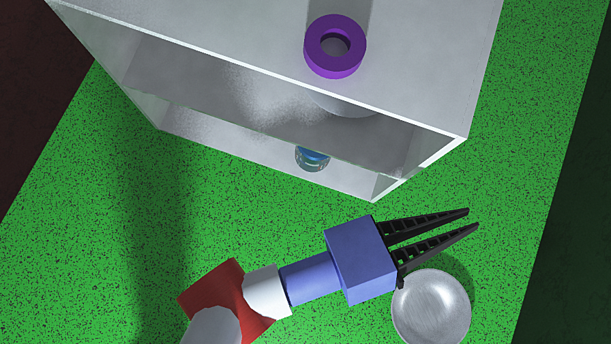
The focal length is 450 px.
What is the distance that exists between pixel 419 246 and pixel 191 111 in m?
0.588

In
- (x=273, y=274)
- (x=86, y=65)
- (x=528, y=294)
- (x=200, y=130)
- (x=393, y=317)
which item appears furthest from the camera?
(x=86, y=65)

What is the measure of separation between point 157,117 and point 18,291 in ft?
1.373

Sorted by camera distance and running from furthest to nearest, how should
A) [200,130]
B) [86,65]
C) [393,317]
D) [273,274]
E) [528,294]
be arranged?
[86,65]
[528,294]
[200,130]
[393,317]
[273,274]

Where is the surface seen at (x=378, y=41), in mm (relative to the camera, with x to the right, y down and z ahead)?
(79, -142, 486)

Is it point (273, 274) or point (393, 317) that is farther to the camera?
point (393, 317)

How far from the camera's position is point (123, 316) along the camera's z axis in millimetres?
851

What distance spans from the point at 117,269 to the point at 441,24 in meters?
0.726

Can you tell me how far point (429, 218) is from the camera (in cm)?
55.3

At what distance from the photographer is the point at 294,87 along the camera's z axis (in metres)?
0.714

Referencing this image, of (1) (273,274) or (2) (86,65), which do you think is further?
(2) (86,65)

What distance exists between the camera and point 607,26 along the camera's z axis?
1.769 meters

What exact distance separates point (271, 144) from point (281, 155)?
0.031 m

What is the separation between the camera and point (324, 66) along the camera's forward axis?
455mm

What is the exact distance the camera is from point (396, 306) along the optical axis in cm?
86.9

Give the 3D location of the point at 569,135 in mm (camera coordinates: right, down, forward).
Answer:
(581, -80, 986)

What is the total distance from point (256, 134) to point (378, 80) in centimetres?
49.1

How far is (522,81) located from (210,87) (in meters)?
0.708

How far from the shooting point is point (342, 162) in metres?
0.931

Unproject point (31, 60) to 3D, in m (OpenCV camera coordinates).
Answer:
(-1.062, -0.433, 1.739)

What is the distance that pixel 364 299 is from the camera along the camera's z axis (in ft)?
1.753

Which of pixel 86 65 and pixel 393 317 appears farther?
pixel 86 65

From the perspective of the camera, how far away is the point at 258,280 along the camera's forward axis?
19.91 inches
